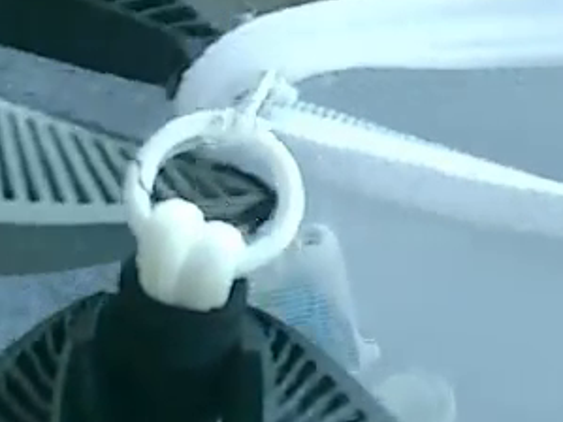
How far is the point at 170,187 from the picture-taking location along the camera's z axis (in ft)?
0.453

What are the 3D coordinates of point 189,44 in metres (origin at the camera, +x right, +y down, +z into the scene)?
(-0.017, -0.030, 0.152)

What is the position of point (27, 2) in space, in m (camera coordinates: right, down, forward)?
(-0.044, -0.036, 0.144)

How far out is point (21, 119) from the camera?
0.131 metres

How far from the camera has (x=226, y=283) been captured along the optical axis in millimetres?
112

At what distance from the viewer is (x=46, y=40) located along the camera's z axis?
150mm

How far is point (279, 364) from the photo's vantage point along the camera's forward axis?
113mm

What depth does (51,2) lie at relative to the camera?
145mm

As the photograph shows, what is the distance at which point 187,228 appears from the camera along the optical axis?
111 mm

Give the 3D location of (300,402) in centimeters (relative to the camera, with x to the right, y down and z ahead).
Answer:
(0.2, 2.3, 10.6)

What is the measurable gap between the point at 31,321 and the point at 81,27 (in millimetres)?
224

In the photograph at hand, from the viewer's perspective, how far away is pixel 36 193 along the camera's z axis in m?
0.127

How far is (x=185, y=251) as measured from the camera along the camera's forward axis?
0.111m

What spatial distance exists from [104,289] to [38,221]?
242 mm
